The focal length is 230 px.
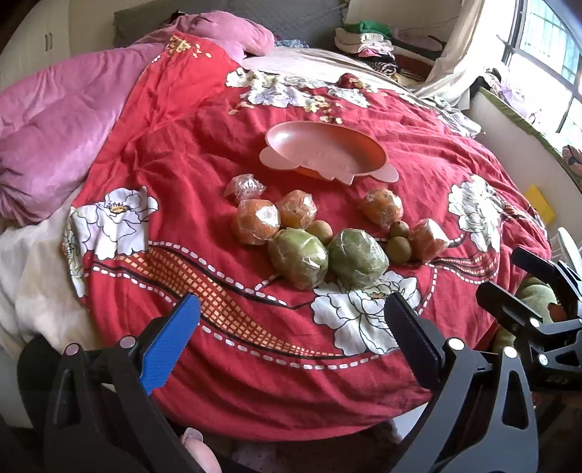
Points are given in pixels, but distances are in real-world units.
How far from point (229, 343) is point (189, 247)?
82mm

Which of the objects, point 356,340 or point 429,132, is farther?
point 429,132

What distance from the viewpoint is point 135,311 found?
145 mm

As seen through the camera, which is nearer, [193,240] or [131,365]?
[131,365]

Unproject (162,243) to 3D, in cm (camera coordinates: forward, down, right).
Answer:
(17.4, 0.7, -11.1)

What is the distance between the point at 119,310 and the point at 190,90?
1.326 feet

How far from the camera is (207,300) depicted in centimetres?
15.9

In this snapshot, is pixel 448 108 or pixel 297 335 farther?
pixel 448 108

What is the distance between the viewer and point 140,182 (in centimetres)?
21.2

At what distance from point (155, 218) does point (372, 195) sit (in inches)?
8.56

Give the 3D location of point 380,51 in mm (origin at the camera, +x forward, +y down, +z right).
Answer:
(1199, -1402, 676)

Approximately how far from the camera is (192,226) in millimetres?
184

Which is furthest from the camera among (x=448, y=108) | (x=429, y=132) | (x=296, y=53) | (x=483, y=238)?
(x=448, y=108)

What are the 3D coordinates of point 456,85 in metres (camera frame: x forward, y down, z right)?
(1.086, -1.138, 1.257)

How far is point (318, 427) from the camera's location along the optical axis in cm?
13.1

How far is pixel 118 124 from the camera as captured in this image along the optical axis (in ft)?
0.799

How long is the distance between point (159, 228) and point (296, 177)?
0.155 metres

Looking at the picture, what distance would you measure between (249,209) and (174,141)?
20.0cm

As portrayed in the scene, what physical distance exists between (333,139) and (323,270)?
0.714 feet

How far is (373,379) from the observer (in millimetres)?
148

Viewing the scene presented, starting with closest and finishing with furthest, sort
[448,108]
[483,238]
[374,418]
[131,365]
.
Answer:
1. [131,365]
2. [374,418]
3. [483,238]
4. [448,108]

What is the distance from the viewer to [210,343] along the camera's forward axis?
0.145 meters

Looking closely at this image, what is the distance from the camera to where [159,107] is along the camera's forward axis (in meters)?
0.295
